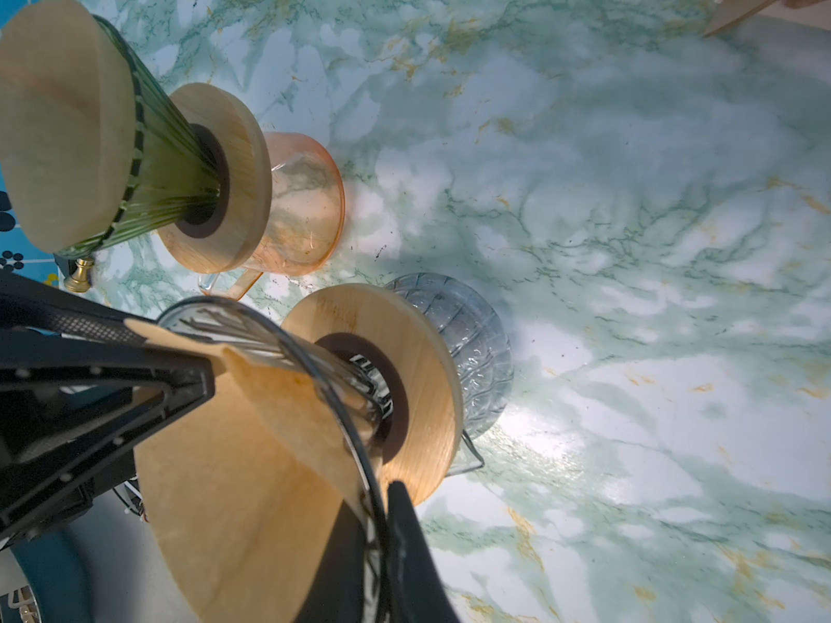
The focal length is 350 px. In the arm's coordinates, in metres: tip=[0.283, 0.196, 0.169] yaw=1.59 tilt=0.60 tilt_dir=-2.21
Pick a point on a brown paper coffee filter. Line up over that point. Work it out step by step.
Brown paper coffee filter: at (58, 79)
Where the gripper would land: (430, 423)
Offset right in the picture ≈ -0.145 m
Offset up in the picture ≈ 0.131 m
Picture right, in the arm's axes = (cos(yaw), sin(yaw)) = (cos(1.59), sin(1.59)) = (-0.019, 1.000)
Picture up, in the arm's axes = (-sin(yaw), cos(yaw)) = (-1.000, -0.019)
Move = offset right × picture right + offset up × picture up = -0.145 × (-0.019, 1.000) + 0.131 × (-1.000, -0.019) = (-0.128, -0.147) m
Target = tip + move = (0.283, 0.196) + (-0.128, -0.147) = (0.155, 0.049) m
Distance to move = √((-0.128)² + (-0.147)²) = 0.195 m
Lined up before the move (within 0.02 m)? 0.195 ≥ 0.02, so no
